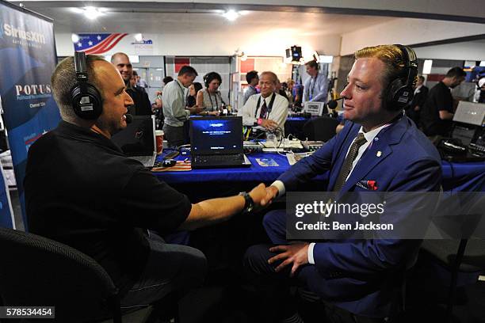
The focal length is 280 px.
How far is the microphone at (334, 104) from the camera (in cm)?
284.7
